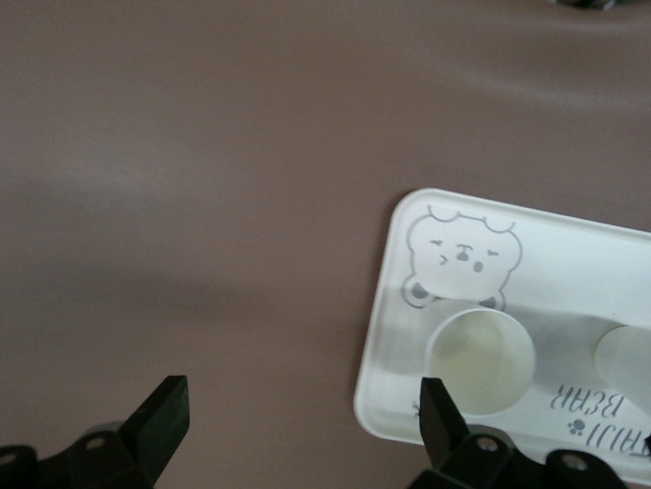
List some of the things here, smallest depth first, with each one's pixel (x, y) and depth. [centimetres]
white cup: [623, 356], 33.1 cm
white cup: [484, 358], 34.5 cm
white tray: [570, 281], 34.9 cm

